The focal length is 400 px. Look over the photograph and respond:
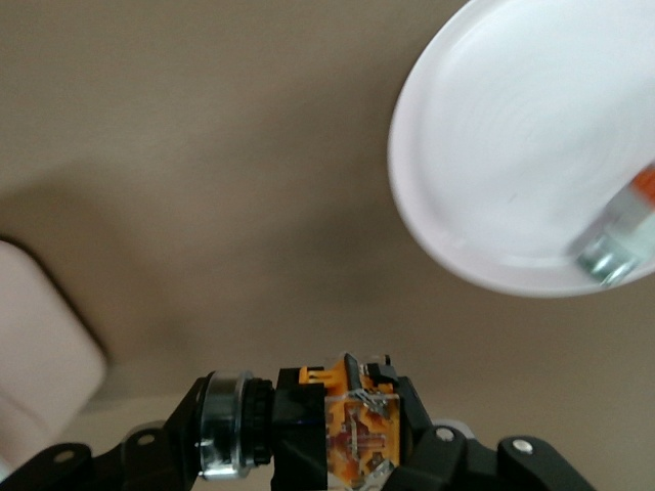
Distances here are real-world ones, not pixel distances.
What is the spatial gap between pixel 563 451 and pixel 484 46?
0.345m

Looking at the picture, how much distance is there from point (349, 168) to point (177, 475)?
215 mm

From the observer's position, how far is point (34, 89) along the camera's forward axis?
30.0 cm

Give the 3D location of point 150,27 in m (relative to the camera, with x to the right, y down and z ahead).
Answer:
(-0.116, -0.143, 0.255)

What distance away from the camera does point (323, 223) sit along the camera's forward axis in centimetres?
29.6

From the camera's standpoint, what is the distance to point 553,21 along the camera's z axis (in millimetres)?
203

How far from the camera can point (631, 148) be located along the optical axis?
0.223 metres

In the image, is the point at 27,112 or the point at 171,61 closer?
the point at 171,61

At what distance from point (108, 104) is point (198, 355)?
247mm

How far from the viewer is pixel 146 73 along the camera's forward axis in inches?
10.70

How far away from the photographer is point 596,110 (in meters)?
0.218

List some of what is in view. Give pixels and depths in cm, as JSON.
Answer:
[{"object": "orange switch", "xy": [353, 430], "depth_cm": 12.9}, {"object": "plate", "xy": [512, 133], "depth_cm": 23.4}]

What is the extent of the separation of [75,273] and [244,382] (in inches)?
13.27

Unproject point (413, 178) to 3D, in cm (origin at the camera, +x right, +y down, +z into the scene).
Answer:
(5.4, -4.4, 25.6)

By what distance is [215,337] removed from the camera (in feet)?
1.266

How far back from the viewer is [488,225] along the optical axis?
0.264m

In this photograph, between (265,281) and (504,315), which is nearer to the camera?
(504,315)

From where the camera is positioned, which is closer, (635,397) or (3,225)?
(635,397)
